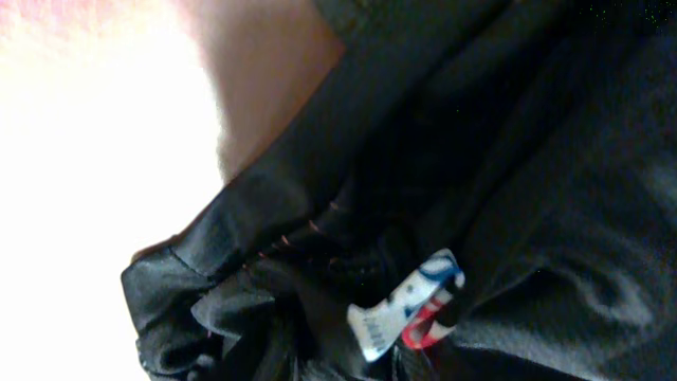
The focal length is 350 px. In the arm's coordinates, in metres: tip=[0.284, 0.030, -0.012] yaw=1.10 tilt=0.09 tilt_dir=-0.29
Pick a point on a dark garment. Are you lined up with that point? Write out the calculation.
Dark garment: at (478, 142)
Where the gripper would land: (338, 312)
Gap right in the picture ≈ 0.033 m
Gap up in the picture ≈ 0.045 m
Picture right, in the arm's axes = (cos(yaw), sin(yaw)) = (cos(1.10), sin(1.10)) = (0.454, 0.891)
Picture up, in the arm's axes = (-sin(yaw), cos(yaw)) = (-0.891, 0.454)
Move = gap right · picture right + gap up · picture up = 0.033 · (0.454, 0.891) + 0.045 · (-0.891, 0.454) = (-0.025, 0.050) m
New position = tip + move = (0.284, 0.030) + (-0.025, 0.050) = (0.259, 0.080) m
Distance to move = √((-0.025)² + 0.050²) = 0.056 m
Lined up (within 0.02 m)? 0.056 ≥ 0.02, so no
